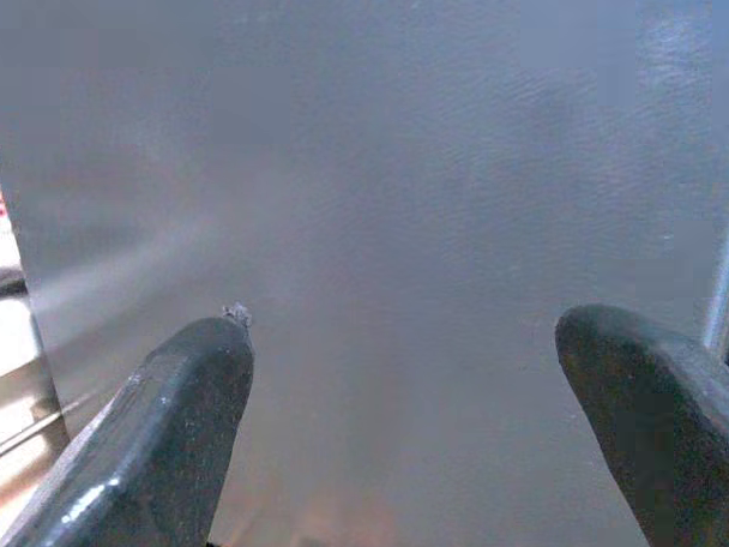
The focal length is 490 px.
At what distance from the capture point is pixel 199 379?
0.232ft

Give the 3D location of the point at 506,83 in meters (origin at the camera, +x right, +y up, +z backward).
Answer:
(0.061, 0.082, -0.207)

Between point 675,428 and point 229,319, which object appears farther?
point 229,319

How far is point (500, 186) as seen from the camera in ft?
0.722

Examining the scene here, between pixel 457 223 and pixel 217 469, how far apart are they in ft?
0.589

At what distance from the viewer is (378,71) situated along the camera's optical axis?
8.94 inches

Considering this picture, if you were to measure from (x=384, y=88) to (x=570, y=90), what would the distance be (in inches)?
3.23

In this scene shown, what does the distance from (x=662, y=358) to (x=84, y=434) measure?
80 mm

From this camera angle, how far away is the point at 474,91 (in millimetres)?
214

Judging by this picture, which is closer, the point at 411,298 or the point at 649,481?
the point at 649,481

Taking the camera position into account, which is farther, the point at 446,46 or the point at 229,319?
the point at 446,46

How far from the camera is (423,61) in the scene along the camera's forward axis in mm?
218

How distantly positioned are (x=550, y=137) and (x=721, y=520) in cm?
17.7

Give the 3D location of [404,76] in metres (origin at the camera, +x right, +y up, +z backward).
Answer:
(0.019, 0.091, -0.223)

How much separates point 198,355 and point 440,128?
18.0 centimetres

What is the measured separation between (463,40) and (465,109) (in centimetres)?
2.9

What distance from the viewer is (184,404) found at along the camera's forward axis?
0.220 ft

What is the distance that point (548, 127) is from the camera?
0.673 feet

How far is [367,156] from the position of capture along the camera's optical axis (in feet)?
0.787

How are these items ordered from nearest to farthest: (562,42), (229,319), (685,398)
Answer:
(685,398) < (229,319) < (562,42)

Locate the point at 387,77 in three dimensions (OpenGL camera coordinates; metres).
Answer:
(0.011, 0.091, -0.226)

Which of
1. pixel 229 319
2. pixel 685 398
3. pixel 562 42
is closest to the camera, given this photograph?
pixel 685 398

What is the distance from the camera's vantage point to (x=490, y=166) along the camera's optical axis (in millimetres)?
219
